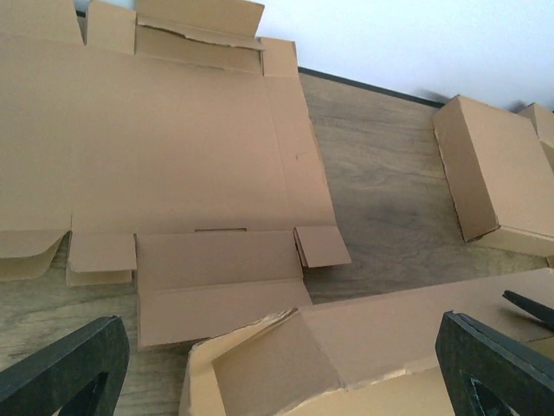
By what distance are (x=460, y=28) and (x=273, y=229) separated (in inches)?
18.30

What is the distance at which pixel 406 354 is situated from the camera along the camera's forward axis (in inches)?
7.34

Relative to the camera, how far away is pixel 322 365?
0.565 ft

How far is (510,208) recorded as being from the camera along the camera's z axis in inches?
19.93

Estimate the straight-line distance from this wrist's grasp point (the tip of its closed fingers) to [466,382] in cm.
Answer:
4.7

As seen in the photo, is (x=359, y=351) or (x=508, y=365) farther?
(x=359, y=351)

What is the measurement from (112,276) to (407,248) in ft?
1.24

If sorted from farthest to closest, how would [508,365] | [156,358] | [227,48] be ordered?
[227,48], [156,358], [508,365]

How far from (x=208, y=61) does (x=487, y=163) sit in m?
0.46

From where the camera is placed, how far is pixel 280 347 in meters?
0.20

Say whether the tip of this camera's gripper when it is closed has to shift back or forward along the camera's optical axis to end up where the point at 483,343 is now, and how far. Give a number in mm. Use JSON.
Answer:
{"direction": "back", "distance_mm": 22}

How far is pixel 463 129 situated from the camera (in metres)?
0.57

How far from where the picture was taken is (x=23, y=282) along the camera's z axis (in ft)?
0.98

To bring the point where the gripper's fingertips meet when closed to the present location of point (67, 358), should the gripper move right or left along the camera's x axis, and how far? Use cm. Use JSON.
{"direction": "left", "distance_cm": 4.5}

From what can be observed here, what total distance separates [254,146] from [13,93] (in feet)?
0.90

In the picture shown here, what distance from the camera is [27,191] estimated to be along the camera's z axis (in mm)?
327

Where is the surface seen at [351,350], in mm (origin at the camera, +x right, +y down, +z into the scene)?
(38, 75, 183)

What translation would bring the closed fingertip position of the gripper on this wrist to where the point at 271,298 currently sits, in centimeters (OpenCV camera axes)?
(-1.1, 6.0, 27.2)

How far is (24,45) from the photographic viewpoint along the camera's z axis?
15.42 inches

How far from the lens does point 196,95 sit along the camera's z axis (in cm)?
45.5

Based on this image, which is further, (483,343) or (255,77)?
(255,77)

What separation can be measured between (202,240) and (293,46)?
358 mm

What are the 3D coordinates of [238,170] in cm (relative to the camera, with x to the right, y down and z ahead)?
(-5.3, -5.1, 42.9)

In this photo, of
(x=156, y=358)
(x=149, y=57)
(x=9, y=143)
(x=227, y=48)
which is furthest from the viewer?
(x=227, y=48)

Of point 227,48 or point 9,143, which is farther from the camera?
point 227,48

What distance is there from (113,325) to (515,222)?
0.56 meters

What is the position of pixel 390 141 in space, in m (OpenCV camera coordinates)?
(0.186, -0.117, 0.572)
